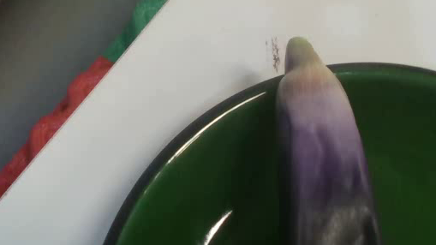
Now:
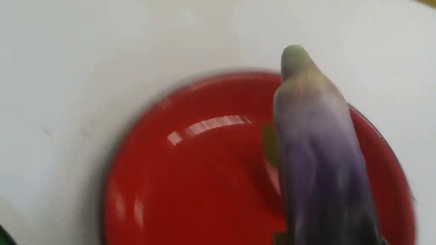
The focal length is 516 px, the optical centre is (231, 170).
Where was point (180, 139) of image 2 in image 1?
out of view
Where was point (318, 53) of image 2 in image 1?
out of view
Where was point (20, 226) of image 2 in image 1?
out of view
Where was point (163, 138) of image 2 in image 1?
out of view
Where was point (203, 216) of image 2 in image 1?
out of view
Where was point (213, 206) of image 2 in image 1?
out of view
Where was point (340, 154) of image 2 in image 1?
moved
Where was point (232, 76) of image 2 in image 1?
out of view
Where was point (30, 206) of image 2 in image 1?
out of view
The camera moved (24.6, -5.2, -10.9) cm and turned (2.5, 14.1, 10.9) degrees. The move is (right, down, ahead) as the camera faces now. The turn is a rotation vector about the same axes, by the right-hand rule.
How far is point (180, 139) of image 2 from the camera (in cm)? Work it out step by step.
In image 1: out of view, so can't triangulate
Depth ≈ 42.3 cm
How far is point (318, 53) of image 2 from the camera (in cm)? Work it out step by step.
In image 1: out of view, so can't triangulate
Depth ≈ 50.0 cm
